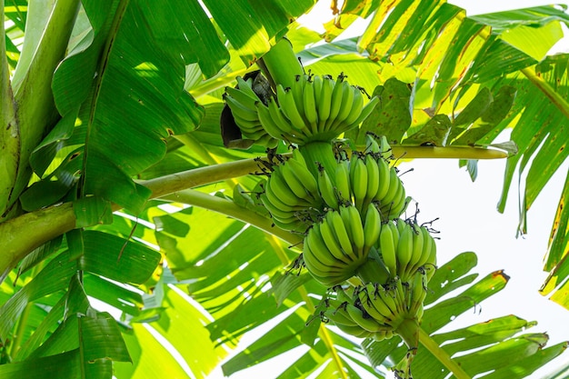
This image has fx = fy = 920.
depth of the unripe banana at pixel column 404, row 249:
2.0 m
depth at the banana bunch at pixel column 314, row 109:
2.2 m
viewer distance to the spot at pixel column 133, row 88:
2.3 m
how much farther the spot at pixel column 134, row 302 is than the spot at pixel column 234, row 171:
0.7 m
